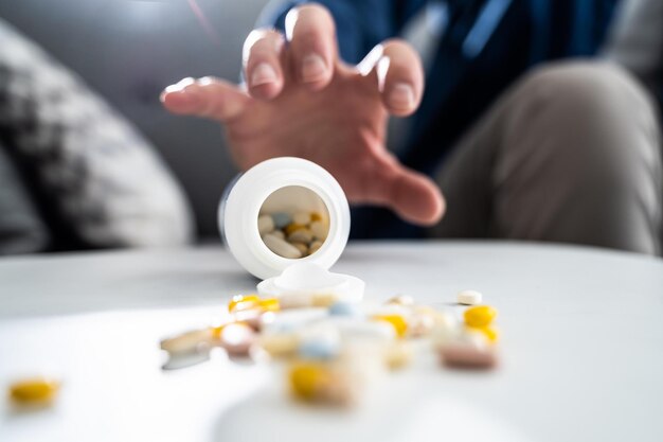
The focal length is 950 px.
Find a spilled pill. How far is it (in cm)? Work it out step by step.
Location: (34, 390)
Edges: (10, 393), (58, 388)
Size in the image = sqrt((58 - 10)**2 + (393 - 388)**2) = 48 px
True size ~ 1.5 cm
Distance from the camera = focal length * true size / size in the image = 950 * 1.5 / 48 = 29.7 cm
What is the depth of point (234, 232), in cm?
39.7
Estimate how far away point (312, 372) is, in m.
0.286
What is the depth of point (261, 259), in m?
0.398
